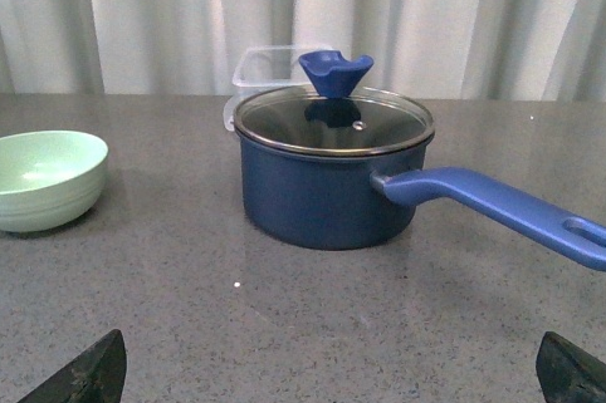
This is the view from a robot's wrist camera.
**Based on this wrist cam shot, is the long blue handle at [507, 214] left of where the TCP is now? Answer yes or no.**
no

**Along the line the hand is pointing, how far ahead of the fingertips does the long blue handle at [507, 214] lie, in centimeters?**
That'd be 17.0 cm.

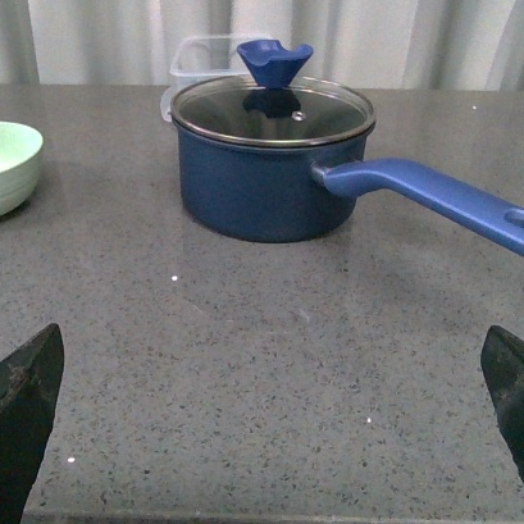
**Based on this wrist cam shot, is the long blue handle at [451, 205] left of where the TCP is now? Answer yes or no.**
no

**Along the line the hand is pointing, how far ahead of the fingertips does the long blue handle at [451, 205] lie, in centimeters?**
That'd be 17.0 cm.

